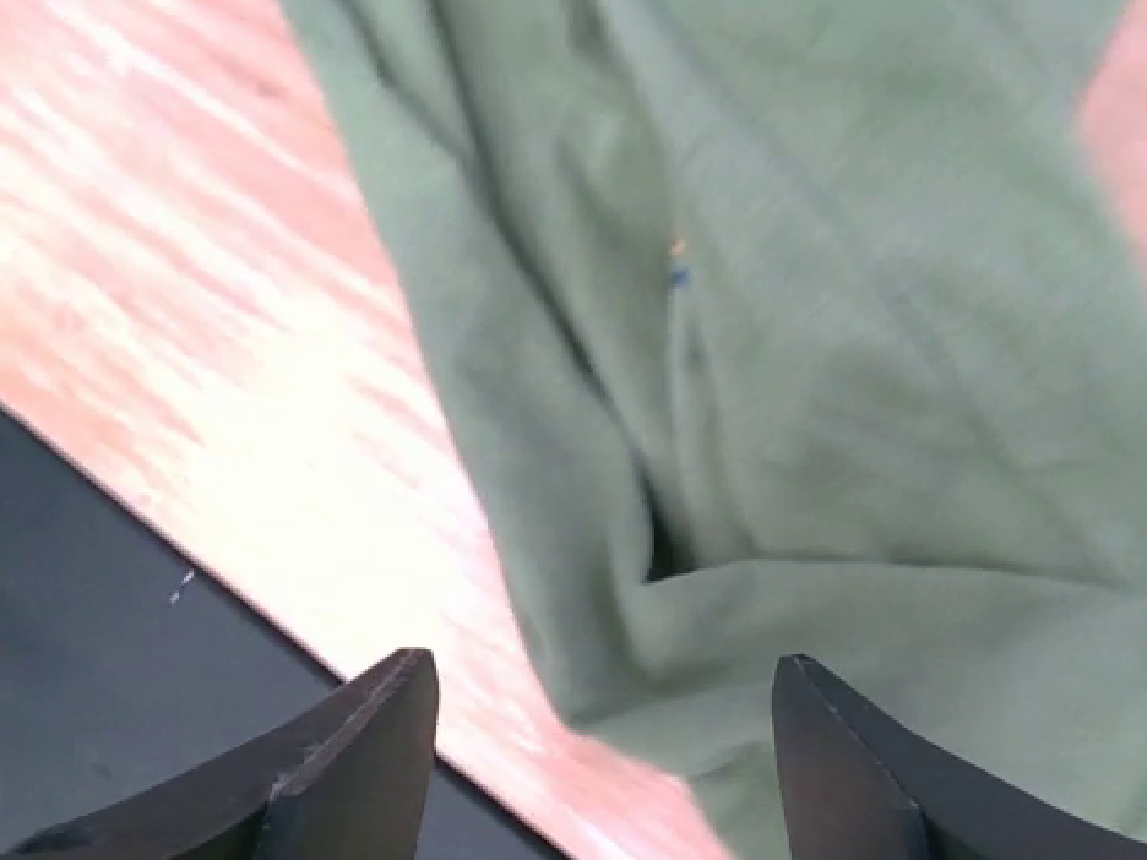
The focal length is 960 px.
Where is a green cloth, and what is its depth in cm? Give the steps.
Pixel: (910, 444)
Endpoints: (490, 524), (1144, 285)
Span in pixels = sqrt((1144 - 490)**2 + (524 - 285)**2) = 696 px
True span ~ 15.2 cm
Depth = focal length * true span / span in pixels = 960 * 15.2 / 696 = 21.0 cm
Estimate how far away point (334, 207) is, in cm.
24.5
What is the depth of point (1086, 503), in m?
0.20
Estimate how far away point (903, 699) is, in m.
0.21
